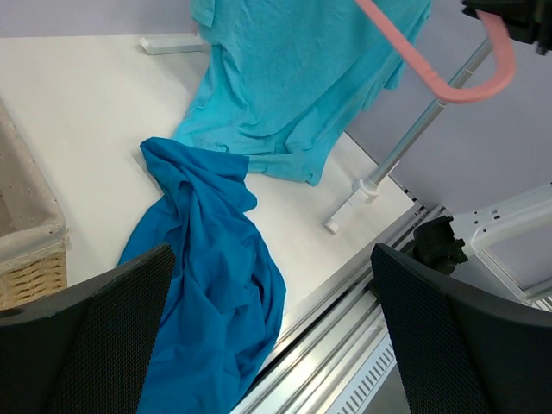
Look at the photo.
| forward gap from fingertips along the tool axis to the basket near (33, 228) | 0.082 m. |
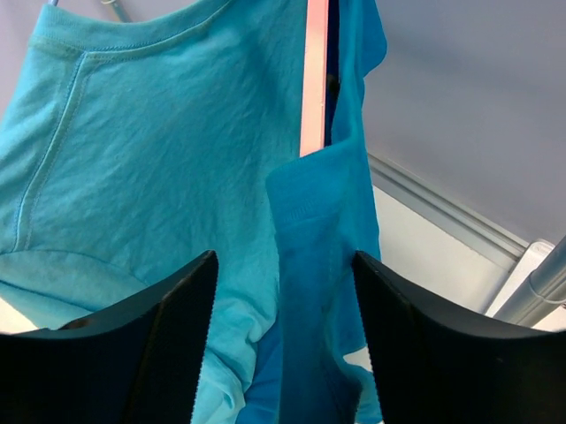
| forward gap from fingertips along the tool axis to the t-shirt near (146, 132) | 0.127 m. |
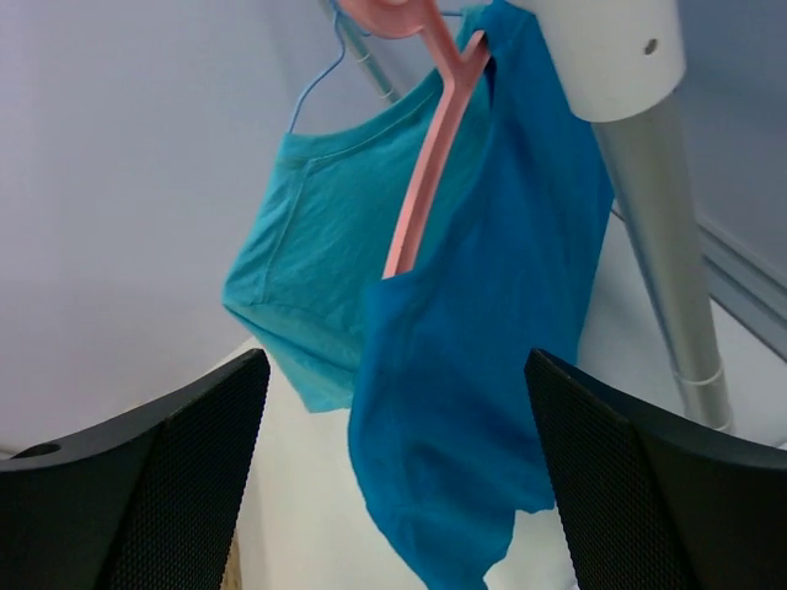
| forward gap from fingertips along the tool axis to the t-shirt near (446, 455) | 0.026 m. |
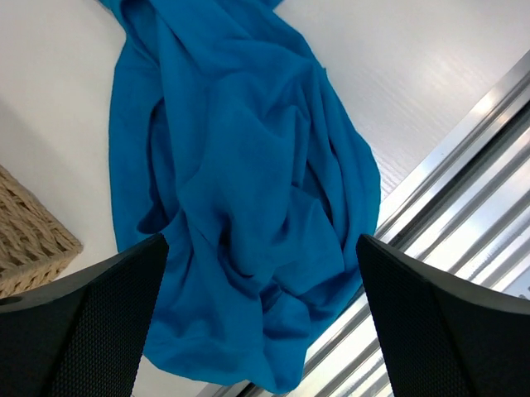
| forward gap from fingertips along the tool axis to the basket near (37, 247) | 0.063 m. |
